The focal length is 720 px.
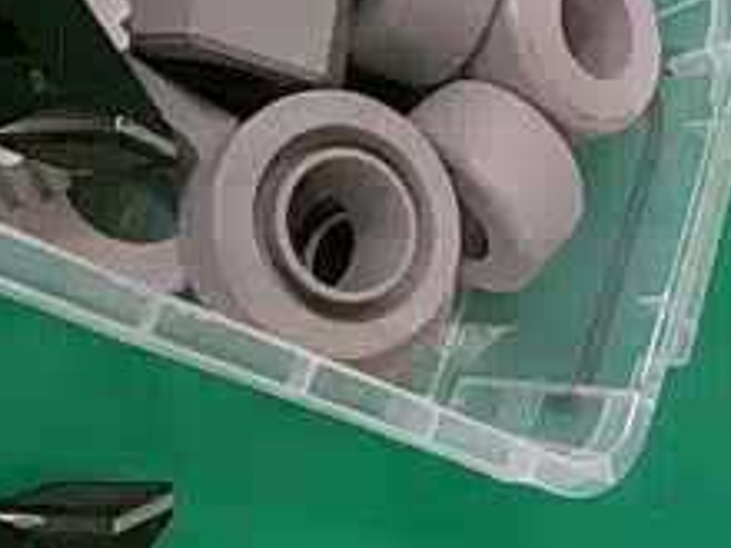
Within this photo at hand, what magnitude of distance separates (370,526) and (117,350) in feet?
0.508

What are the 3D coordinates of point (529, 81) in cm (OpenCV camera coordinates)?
(7.4, -8.6, 32.0)

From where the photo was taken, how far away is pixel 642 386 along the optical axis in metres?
0.288

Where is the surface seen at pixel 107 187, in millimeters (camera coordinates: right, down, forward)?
(-103, -34, 316)

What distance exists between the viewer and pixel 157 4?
270 mm

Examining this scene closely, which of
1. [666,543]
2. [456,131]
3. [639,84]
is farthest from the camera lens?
[666,543]

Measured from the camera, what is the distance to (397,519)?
1.258 ft

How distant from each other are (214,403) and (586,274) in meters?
0.191

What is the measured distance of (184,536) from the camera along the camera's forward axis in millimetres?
337

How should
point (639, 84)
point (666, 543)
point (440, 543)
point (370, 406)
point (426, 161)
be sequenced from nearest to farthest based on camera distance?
point (370, 406), point (426, 161), point (639, 84), point (440, 543), point (666, 543)

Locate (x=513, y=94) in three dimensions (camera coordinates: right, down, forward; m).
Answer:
(0.068, -0.081, 0.324)

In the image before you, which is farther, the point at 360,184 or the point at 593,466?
the point at 360,184

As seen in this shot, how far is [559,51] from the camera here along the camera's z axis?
320 mm

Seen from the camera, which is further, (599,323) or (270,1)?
(599,323)

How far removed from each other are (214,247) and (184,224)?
3.3 cm

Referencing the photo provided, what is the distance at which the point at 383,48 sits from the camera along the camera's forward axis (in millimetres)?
325

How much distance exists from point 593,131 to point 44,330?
25.7 centimetres

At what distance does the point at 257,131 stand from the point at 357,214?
7.0 centimetres

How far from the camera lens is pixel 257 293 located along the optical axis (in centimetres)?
25.3

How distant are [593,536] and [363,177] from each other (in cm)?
30.2

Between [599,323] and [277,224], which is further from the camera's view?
[599,323]

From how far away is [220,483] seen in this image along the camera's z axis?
1.135ft

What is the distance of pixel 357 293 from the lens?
0.271 m
